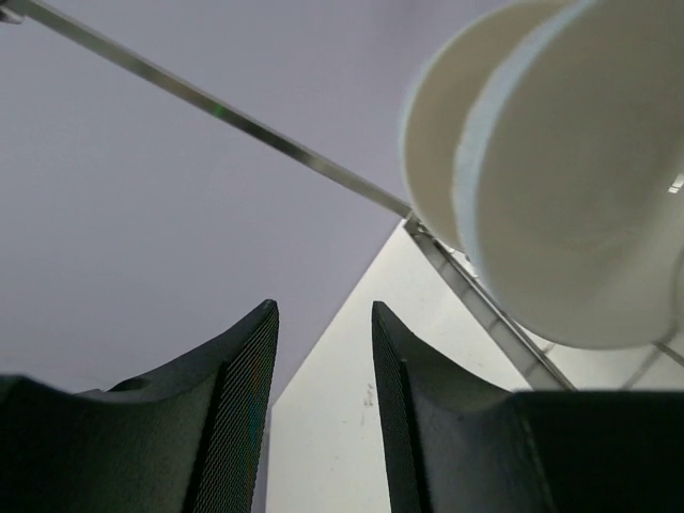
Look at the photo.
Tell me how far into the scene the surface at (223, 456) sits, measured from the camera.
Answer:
8 cm
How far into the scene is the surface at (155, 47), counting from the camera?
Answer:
39 cm
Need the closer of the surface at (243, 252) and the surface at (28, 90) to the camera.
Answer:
the surface at (28, 90)
